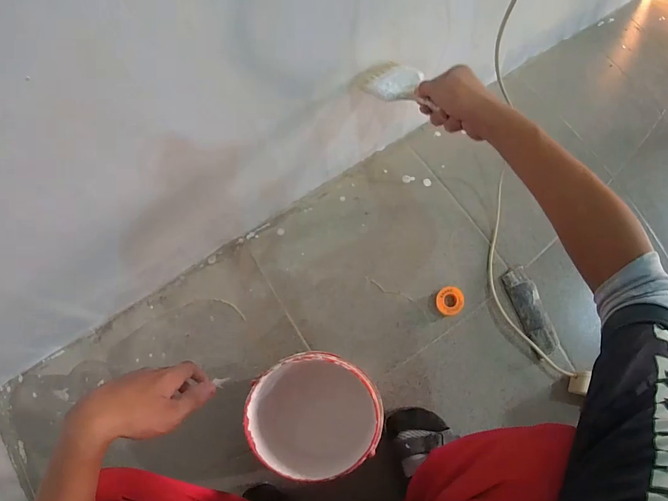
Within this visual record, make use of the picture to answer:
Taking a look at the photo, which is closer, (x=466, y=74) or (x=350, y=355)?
(x=466, y=74)

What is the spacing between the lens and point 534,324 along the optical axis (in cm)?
64.1

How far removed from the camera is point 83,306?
624mm

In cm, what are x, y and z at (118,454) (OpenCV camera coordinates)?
(-41.7, 42.9, 61.1)

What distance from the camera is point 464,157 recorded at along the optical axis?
2.530 ft

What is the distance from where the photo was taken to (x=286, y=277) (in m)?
0.718

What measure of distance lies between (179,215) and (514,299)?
613mm

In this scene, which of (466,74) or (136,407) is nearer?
(136,407)

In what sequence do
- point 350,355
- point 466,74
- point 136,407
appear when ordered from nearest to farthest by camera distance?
1. point 136,407
2. point 466,74
3. point 350,355

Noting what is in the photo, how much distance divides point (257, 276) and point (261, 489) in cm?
40.3

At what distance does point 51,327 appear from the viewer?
0.608m

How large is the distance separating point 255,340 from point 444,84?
52.9cm

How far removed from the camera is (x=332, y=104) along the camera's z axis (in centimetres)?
55.7

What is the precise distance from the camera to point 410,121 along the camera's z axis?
0.764m

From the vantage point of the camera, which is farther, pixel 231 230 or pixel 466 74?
pixel 231 230

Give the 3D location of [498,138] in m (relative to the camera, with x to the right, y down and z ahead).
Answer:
(0.175, -0.112, 0.364)

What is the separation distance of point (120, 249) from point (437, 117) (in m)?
0.510

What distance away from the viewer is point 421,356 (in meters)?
0.657

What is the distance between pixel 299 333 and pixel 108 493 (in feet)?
1.462

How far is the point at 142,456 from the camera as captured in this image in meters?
0.621

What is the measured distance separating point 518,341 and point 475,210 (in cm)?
27.1

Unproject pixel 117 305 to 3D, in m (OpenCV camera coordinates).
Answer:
(-0.437, 0.120, 0.692)

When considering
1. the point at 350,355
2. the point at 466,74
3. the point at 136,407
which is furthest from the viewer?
the point at 350,355
